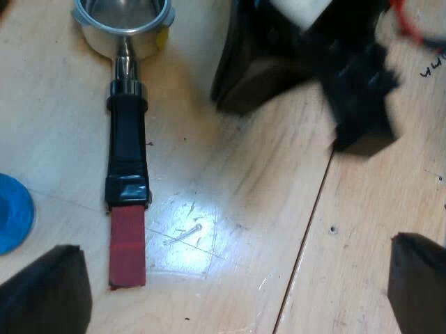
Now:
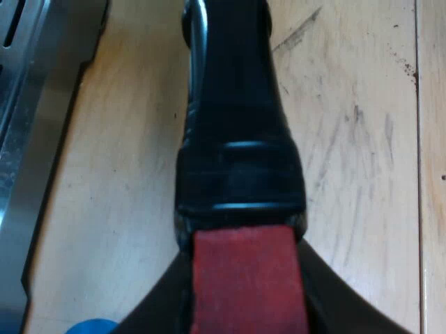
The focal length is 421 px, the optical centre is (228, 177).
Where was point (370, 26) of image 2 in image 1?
out of view
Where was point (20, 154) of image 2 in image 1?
out of view
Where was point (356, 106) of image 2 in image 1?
hidden
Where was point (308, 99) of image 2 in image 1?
hidden
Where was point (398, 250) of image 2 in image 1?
[299, 192]
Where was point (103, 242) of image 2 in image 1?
[26, 106]
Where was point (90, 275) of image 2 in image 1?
[5, 133]
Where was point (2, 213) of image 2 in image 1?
out of view
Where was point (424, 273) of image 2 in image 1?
[313, 216]
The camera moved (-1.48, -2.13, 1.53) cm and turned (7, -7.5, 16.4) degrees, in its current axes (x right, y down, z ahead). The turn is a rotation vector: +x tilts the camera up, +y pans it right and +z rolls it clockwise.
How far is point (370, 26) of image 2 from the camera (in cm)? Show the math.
In image 1: out of view, so can't triangulate
Depth ≈ 34.1 cm
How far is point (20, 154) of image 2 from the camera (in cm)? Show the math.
In image 1: out of view, so can't triangulate
Depth ≈ 24.5 cm
